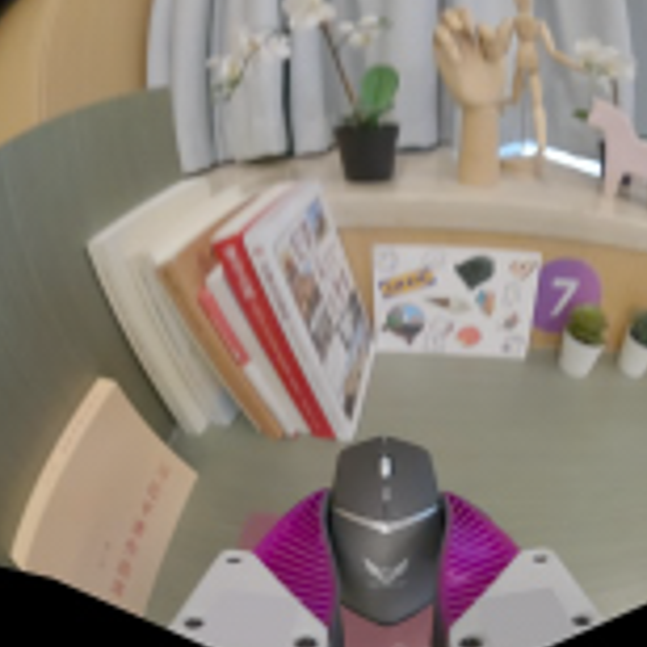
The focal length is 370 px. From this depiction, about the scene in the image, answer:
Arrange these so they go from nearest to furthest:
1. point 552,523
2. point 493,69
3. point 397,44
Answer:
point 552,523 < point 493,69 < point 397,44

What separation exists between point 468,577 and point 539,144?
0.534 meters

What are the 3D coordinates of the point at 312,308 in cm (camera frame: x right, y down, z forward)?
(-1.0, -1.4, 35.1)

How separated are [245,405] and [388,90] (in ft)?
1.423

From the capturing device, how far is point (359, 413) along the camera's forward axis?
0.425m

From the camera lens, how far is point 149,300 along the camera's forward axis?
0.341m

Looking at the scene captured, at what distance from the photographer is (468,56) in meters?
0.327

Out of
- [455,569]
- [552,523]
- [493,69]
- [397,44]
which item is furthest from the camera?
[397,44]

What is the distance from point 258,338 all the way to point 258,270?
0.073 m

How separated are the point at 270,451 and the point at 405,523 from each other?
0.317 metres

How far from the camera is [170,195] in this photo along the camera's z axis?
0.382 meters

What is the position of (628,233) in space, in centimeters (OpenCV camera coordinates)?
(37.3, -12.6, 33.2)

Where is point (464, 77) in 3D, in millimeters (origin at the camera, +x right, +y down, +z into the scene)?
(153, -301, 343)

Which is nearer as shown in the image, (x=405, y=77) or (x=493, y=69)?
(x=493, y=69)

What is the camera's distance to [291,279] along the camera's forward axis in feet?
1.038

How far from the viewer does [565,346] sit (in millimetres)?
408

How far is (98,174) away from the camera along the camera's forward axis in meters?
0.295

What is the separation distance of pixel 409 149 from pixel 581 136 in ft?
1.345

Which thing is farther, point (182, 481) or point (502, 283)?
point (502, 283)

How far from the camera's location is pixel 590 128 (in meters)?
0.565

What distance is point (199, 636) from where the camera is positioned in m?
0.055

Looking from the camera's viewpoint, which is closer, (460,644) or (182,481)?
(460,644)

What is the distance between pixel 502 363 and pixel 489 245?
0.538 feet
